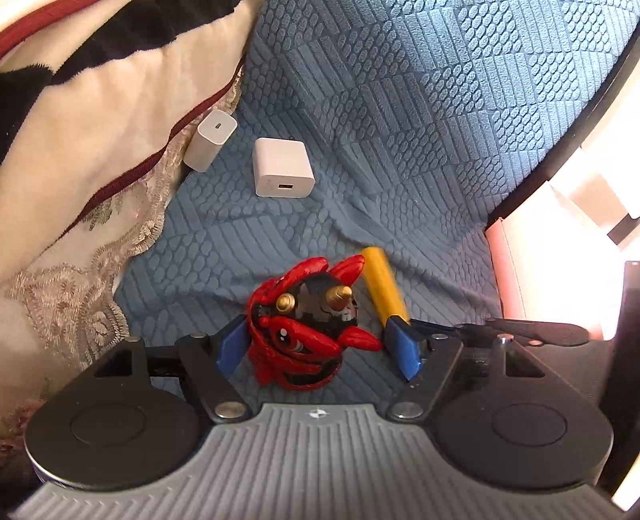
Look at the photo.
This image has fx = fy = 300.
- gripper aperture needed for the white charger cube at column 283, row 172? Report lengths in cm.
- about 5.3 cm
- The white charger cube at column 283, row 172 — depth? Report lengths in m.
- about 0.254 m
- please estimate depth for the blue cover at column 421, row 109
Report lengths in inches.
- about 10.8 in
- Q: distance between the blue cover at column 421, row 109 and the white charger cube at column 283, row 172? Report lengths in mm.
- about 160 mm
